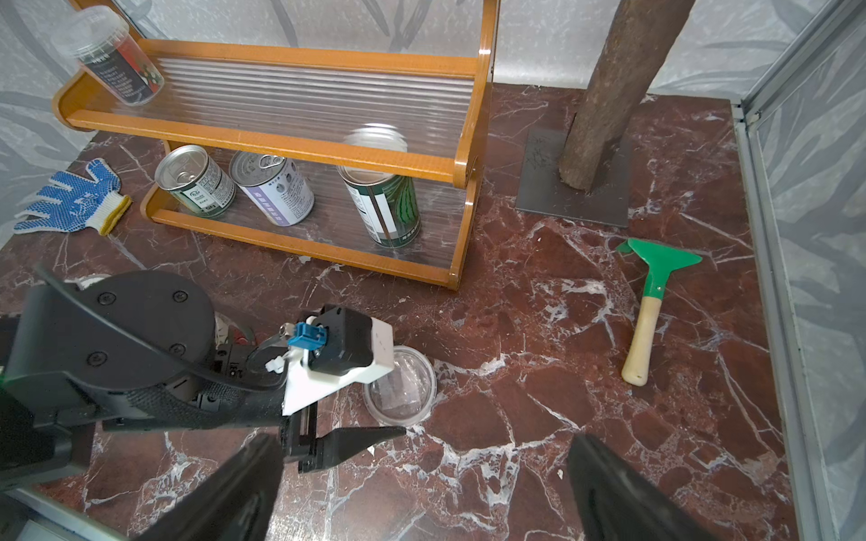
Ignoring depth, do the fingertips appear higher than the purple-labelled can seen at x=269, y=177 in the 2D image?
No.
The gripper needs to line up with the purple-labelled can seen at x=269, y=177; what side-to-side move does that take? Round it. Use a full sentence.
Relative to the jaws, the side-to-side position of the purple-labelled can seen at x=269, y=177 is 19 centimetres to the left.
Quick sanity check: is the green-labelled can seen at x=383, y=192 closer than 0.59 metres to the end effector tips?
yes
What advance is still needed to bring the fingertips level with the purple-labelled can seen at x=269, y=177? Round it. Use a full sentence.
Only counting the approach direction, the purple-labelled can seen at x=269, y=177 is forward of the fingertip plane by 32 centimetres.
